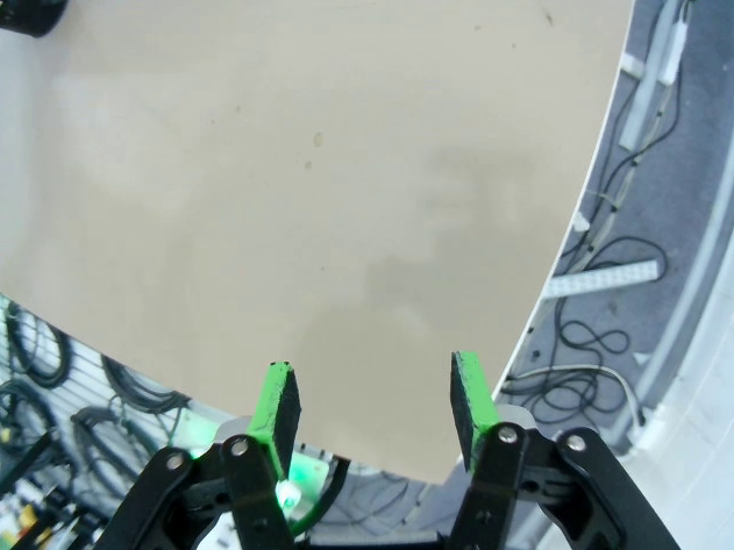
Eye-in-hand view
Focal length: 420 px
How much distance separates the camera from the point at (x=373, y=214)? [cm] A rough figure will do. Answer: Maybe 35 centimetres.
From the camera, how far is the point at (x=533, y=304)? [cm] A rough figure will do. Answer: The camera is 35 centimetres from the point at (x=533, y=304).
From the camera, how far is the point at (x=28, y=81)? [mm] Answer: 350 millimetres.
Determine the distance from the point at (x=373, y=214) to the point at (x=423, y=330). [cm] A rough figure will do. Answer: Close to 11 centimetres.
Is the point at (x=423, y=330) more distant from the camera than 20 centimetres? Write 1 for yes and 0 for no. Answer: 1
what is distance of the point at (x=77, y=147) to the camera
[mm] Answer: I'd say 361 millimetres.
